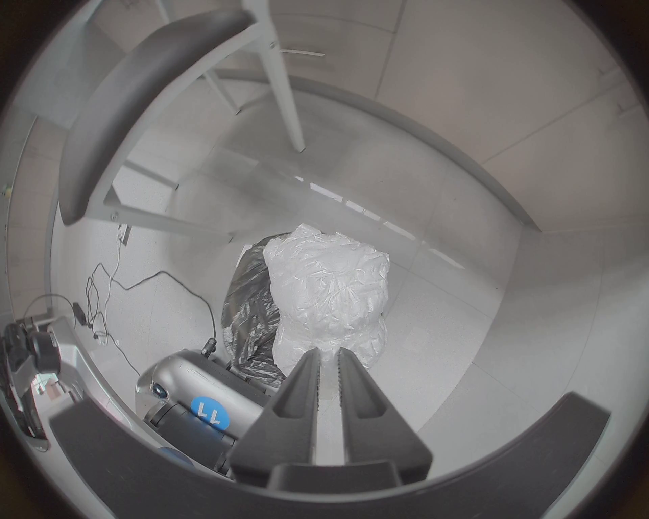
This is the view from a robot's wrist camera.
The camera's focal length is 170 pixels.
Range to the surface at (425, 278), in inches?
20.3 in.
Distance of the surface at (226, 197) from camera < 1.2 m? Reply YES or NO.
YES.
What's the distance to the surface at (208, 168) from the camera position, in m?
0.509 m.
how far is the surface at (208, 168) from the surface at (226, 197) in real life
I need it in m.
0.153 m.
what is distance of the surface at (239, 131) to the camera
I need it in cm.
50.8 cm.
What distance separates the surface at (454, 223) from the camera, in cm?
51.3 cm.
